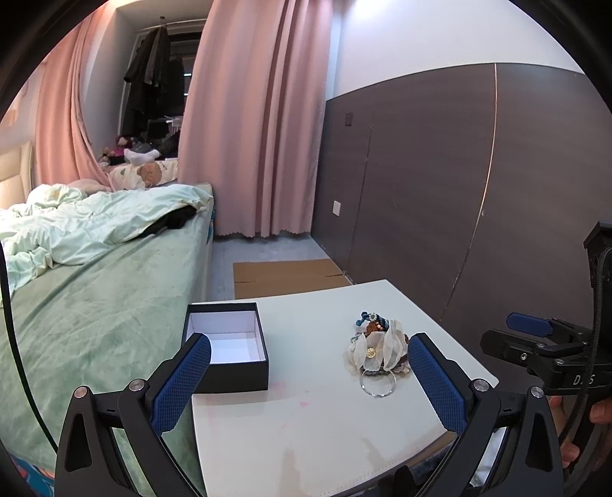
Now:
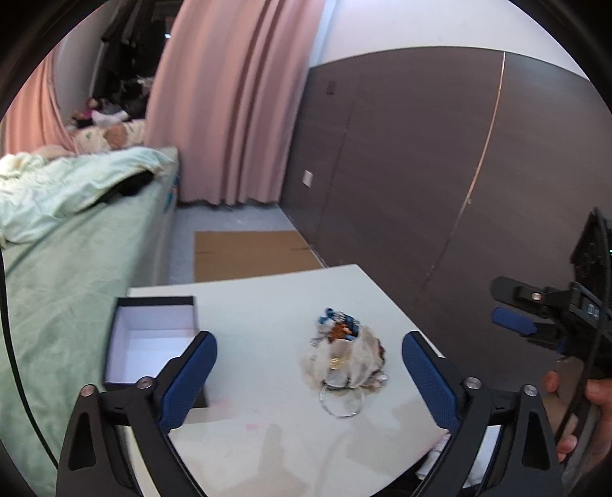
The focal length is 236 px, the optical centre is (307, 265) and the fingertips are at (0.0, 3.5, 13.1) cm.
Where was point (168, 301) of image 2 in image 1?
[233, 308]
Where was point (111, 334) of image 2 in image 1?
[185, 332]
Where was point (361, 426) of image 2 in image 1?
[393, 404]
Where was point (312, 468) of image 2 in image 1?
[354, 438]
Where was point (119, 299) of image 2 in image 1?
[189, 306]
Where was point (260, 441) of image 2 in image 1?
[310, 415]
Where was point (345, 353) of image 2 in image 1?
[379, 342]
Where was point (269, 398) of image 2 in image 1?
[318, 381]
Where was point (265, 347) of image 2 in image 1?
[313, 344]
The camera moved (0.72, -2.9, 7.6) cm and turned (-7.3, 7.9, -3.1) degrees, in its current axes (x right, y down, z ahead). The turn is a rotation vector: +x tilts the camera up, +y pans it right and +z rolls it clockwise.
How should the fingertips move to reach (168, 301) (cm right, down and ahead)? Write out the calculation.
In image 1: (233, 308)
Lens distortion: too large to triangulate
Depth by eye ~ 23.8 cm
Right of the camera ~ -16.3 cm
Down from the camera ~ 4.2 cm
Offset = (right, down, depth) - fingertips = (-16.3, 4.2, 23.8) - (0.0, 3.5, 13.1) = (-16.3, 0.7, 10.7) cm
Would the fingertips close on that exact spot? no
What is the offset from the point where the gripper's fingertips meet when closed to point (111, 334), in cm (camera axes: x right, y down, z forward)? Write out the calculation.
In image 1: (185, 332)
Lens distortion: too large to triangulate
Depth by eye ~ 17.4 cm
Right of the camera ~ -20.5 cm
Down from the camera ~ 7.2 cm
Offset = (right, down, depth) - fingertips = (-20.5, 7.2, 17.4) - (0.0, 3.5, 13.1) = (-20.5, 3.7, 4.3) cm
Would the fingertips close on that exact spot? no
